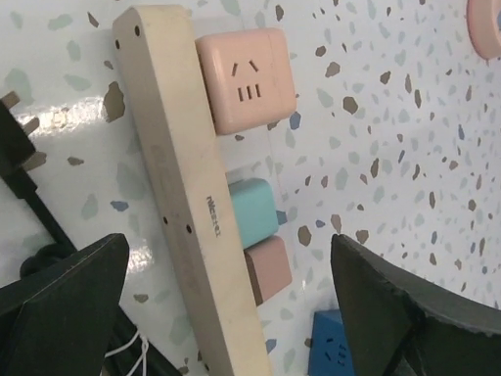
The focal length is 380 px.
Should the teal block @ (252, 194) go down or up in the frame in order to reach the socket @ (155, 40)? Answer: up
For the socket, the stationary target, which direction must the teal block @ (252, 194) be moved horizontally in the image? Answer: left
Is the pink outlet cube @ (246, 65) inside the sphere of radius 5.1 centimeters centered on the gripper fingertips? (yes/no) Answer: no
